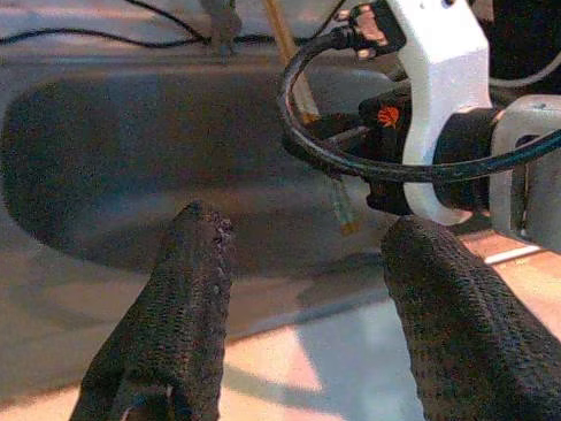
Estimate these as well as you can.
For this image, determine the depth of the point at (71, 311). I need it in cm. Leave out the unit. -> 16.5
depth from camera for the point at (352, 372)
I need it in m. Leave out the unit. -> 0.157
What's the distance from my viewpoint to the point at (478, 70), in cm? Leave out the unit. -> 19.8
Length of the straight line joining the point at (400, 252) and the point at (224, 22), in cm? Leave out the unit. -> 43.8
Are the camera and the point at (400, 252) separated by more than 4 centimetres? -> yep
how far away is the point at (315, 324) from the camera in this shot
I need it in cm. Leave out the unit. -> 17.2
